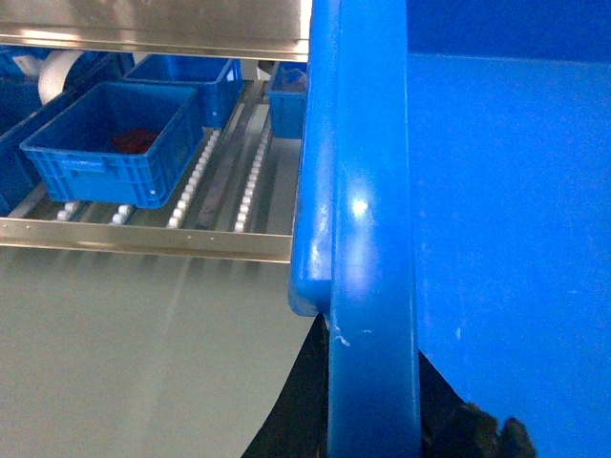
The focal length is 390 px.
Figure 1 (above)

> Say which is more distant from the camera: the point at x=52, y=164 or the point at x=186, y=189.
The more distant is the point at x=186, y=189.
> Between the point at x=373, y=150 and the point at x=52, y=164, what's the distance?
Just about 1.08 m.
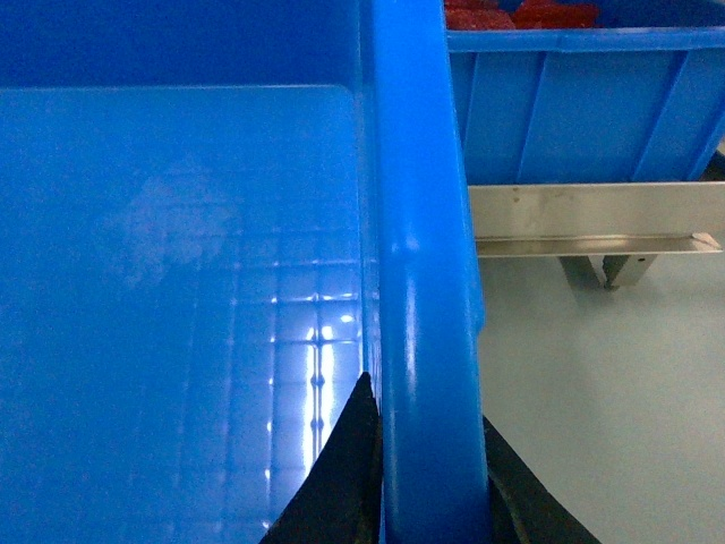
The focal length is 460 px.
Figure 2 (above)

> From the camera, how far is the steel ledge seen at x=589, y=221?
I'd say 0.53 m.
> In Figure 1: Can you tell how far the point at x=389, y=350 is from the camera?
It's about 0.07 m away.
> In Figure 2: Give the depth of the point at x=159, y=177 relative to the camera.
Somewhere near 0.27 m.
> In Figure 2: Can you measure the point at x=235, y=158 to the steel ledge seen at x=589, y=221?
About 0.42 m, straight-line.
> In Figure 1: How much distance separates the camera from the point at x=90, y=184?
It's about 0.96 m away.
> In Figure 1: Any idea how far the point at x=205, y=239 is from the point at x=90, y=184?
That's roughly 0.33 m.
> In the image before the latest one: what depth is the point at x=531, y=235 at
0.25 m or so.
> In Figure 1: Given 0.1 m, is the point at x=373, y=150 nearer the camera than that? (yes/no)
Yes.
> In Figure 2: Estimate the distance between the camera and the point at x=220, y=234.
Approximately 0.25 m.
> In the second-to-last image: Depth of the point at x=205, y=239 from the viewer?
Somewhere near 0.93 m.
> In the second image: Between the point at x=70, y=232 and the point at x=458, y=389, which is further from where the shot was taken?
Farther: the point at x=70, y=232
